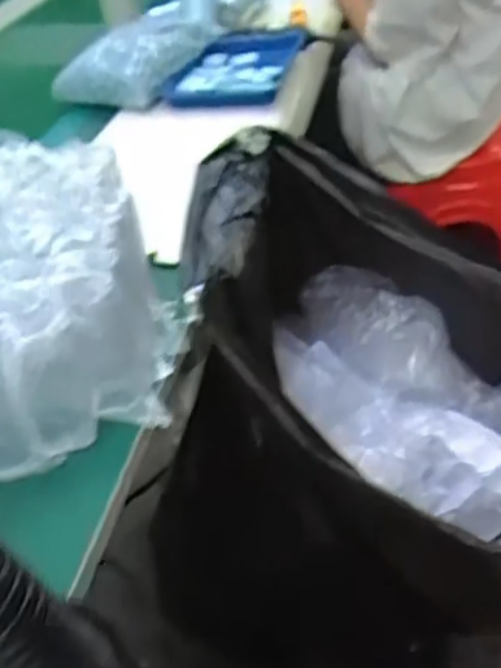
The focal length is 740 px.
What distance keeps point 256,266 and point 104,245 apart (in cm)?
45.1

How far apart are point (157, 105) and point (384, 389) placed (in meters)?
0.470

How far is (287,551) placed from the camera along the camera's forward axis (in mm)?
787

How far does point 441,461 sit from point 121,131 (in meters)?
0.579

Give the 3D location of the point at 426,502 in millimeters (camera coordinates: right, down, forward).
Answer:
(184, 177, 781)

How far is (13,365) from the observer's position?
46.1cm

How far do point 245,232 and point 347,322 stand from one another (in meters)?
0.264

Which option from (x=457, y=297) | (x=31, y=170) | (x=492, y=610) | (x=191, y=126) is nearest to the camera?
(x=31, y=170)

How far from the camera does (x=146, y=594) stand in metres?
1.205

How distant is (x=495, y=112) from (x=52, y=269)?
1.045 metres

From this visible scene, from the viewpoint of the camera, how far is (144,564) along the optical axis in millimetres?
1226

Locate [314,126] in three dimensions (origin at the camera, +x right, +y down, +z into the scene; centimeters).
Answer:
(11.4, -36.8, 130.6)

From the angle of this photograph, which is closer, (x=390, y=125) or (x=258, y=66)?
(x=258, y=66)

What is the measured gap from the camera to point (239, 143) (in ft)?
2.725

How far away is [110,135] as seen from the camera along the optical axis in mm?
980

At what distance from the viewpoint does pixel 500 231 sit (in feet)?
4.992

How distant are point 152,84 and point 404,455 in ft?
1.896

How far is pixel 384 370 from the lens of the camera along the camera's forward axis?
2.756 feet

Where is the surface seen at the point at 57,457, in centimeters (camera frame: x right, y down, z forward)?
(-13.1, 8.4, 50.7)

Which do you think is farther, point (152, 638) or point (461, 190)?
point (461, 190)

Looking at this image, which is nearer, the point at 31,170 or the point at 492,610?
the point at 31,170

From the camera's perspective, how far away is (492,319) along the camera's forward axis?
81.0cm

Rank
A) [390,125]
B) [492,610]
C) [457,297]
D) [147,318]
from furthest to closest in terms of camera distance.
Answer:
[390,125], [457,297], [492,610], [147,318]
